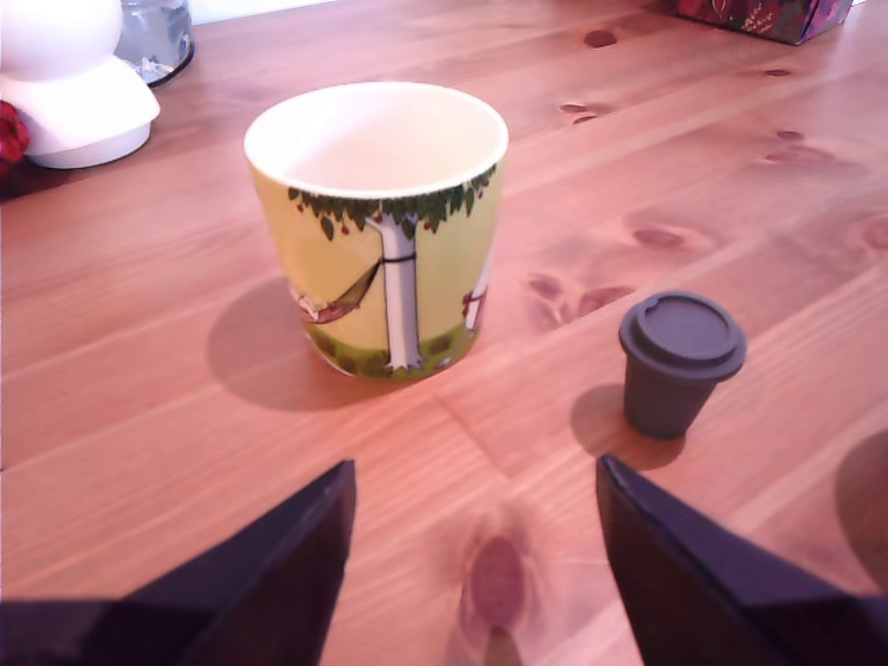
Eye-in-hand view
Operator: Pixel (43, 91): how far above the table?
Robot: Approx. 4.4 cm
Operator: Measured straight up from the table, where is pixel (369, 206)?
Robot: Approx. 7.6 cm
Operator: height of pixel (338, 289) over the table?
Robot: Approx. 4.4 cm
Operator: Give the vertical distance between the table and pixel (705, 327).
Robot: Approx. 4.0 cm
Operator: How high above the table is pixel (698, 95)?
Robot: Approx. 0.0 cm
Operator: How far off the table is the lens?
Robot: Approx. 16.6 cm
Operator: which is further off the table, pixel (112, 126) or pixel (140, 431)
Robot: Pixel (112, 126)
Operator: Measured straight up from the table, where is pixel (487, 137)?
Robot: Approx. 7.3 cm
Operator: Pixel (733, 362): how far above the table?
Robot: Approx. 3.8 cm
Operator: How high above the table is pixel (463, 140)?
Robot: Approx. 6.6 cm
